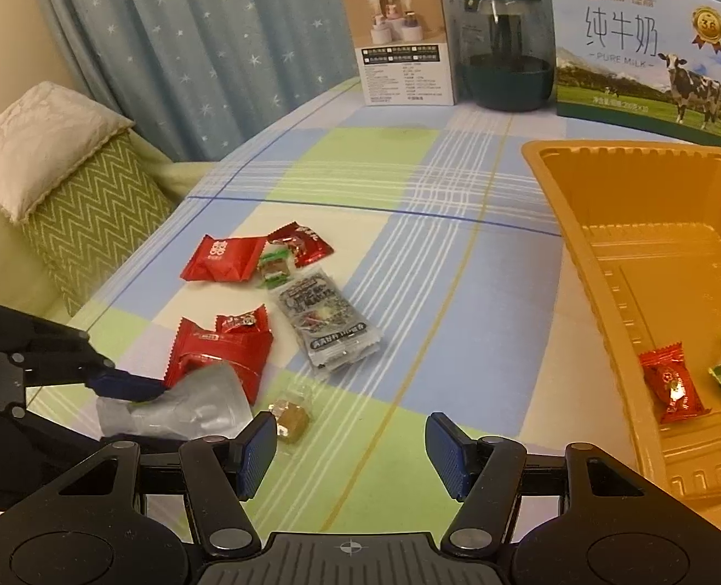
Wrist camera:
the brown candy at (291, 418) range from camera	22.0 centimetres
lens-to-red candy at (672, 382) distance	16.8 centimetres
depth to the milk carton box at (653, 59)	33.6 centimetres
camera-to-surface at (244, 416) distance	21.6 centimetres
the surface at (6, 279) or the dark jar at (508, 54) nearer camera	the dark jar at (508, 54)
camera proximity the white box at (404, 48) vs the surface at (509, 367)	the surface at (509, 367)
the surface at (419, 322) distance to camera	26.2 centimetres
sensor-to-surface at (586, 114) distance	43.2 centimetres
